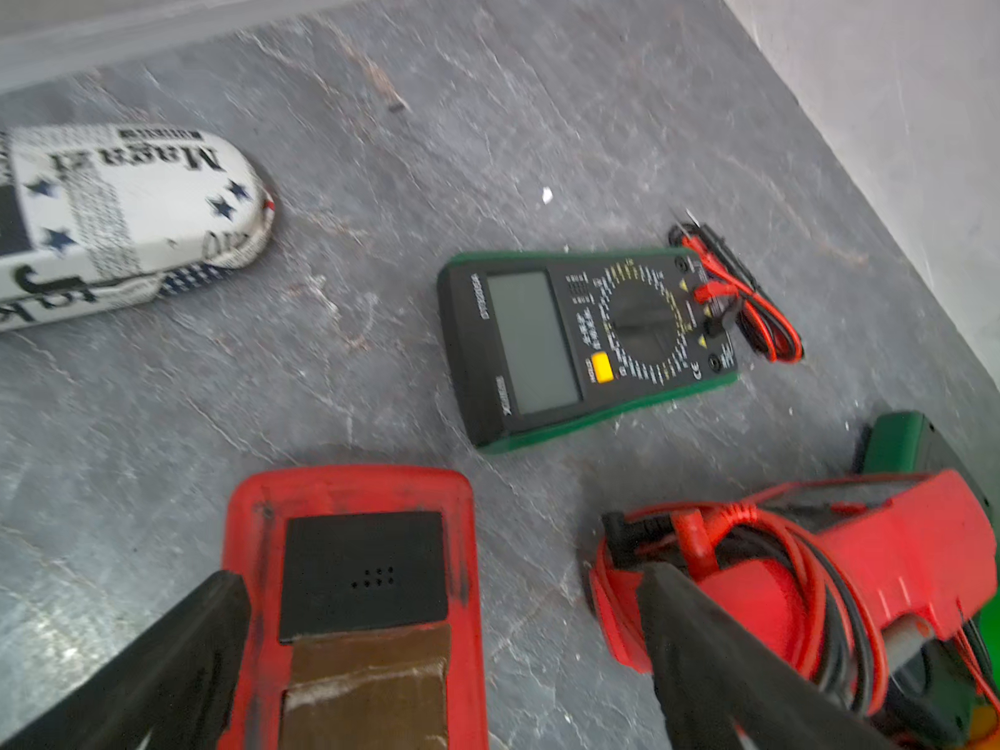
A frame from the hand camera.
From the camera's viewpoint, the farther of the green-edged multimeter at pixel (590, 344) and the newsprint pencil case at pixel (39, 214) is the green-edged multimeter.
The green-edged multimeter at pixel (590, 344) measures 8 centimetres across.
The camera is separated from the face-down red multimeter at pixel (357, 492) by 14 centimetres.
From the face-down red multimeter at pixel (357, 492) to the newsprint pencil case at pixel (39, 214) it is 13 centimetres.
